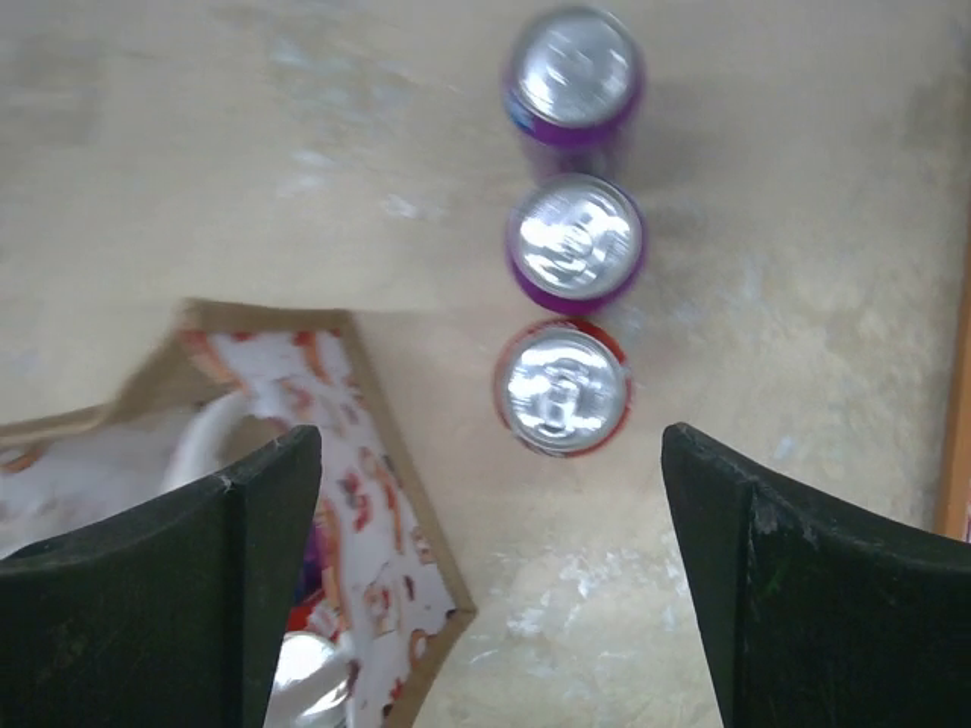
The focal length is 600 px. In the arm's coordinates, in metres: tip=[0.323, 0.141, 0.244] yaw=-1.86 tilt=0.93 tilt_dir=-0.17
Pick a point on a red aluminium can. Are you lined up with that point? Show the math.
Red aluminium can: at (562, 382)
Spot straight below the gripper: (533, 413)
Gap right in the picture ≈ 0.013 m
Gap up in the picture ≈ 0.013 m
Picture right, in the arm's axes = (cos(yaw), sin(yaw)) = (cos(-1.86), sin(-1.86)) = (-0.285, -0.958)
Picture up, in the arm's axes = (-sin(yaw), cos(yaw)) = (0.958, -0.285)
Move = gap right * picture right + gap up * picture up = 0.013 * (-0.285, -0.958) + 0.013 * (0.958, -0.285) = (0.009, -0.016) m
Target = tip + move = (0.323, 0.141) + (0.009, -0.016) = (0.332, 0.125) m
Distance to move = sqrt(0.009^2 + (-0.016)^2) = 0.018 m
Lined up (within 0.02 m)? 0.018 < 0.02, so yes
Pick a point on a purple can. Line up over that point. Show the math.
Purple can: at (574, 82)
Spot straight below the gripper: (533, 413)
Gap right in the picture ≈ 0.018 m
Gap up in the picture ≈ 0.145 m
Picture right, in the arm's axes = (cos(yaw), sin(yaw)) = (cos(-1.86), sin(-1.86)) = (-0.285, -0.958)
Picture up, in the arm's axes = (-sin(yaw), cos(yaw)) = (0.958, -0.285)
Move = gap right * picture right + gap up * picture up = 0.018 * (-0.285, -0.958) + 0.145 * (0.958, -0.285) = (0.134, -0.059) m
Target = tip + move = (0.323, 0.141) + (0.134, -0.059) = (0.457, 0.082) m
Distance to move = sqrt(0.134^2 + (-0.059)^2) = 0.146 m
Lined up before the move (within 0.02 m)? 0.146 >= 0.02, so no
